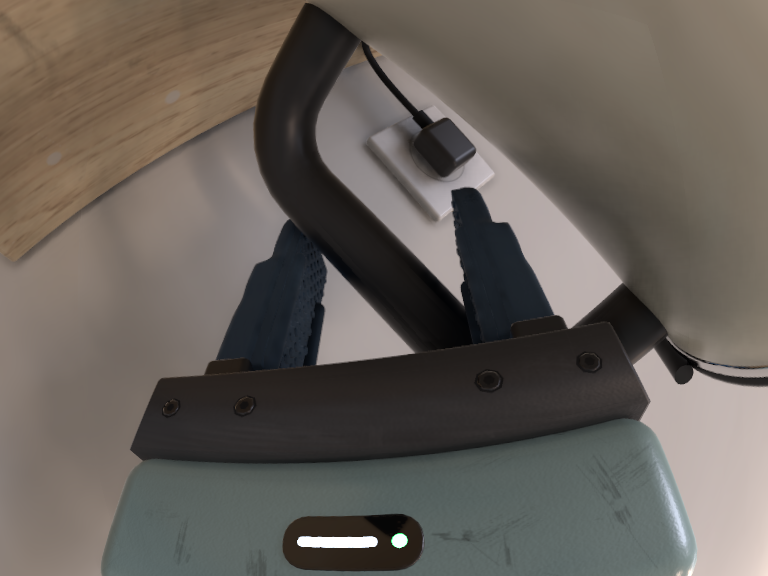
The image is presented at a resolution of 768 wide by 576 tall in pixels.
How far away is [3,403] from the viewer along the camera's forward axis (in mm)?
148

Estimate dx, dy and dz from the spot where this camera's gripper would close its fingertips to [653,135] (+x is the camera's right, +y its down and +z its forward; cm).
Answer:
(4.7, -0.5, -9.8)

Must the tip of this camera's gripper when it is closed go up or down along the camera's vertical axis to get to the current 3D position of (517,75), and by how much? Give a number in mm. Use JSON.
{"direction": "up", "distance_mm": 20}

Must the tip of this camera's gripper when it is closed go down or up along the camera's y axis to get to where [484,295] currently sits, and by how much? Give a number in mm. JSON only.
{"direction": "down", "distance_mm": 24}

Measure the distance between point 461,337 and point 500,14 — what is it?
93 millimetres

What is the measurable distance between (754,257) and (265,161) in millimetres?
138

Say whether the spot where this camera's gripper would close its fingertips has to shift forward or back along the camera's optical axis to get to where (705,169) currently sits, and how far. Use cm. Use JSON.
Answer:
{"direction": "back", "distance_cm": 10.2}

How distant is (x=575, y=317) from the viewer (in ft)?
1.059

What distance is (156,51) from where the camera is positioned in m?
0.143

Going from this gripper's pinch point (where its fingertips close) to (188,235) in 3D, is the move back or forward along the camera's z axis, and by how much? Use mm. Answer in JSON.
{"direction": "forward", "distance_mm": 70}

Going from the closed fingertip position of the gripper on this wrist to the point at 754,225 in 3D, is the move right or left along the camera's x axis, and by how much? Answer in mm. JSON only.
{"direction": "right", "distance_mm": 69}

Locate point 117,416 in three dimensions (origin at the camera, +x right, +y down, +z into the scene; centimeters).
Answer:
(-15.2, 7.3, 17.8)

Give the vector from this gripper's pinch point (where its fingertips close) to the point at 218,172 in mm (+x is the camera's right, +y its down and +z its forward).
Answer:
(-112, -56, 87)

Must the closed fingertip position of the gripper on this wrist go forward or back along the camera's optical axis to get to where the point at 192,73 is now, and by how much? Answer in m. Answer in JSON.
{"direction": "forward", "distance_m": 0.025}

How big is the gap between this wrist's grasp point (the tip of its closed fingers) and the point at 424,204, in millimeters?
142

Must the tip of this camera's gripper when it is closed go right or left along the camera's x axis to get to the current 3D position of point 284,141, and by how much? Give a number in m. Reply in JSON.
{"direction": "left", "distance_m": 0.033}

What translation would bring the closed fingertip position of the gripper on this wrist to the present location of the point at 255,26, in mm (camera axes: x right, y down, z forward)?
(-73, -126, 26)

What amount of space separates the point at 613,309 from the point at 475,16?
9.2 centimetres

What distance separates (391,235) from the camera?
0.419ft

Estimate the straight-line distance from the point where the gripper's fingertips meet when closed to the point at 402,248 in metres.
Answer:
0.028
